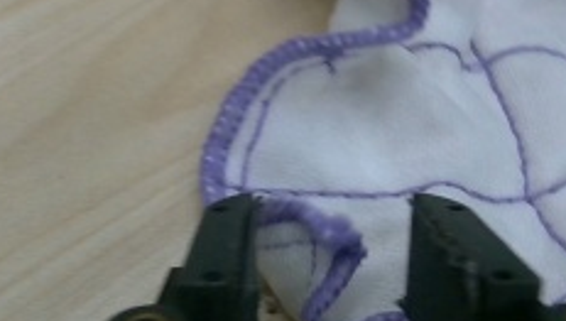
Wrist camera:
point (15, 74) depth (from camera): 138 mm
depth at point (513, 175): 127 mm
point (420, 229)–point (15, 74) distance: 109 mm
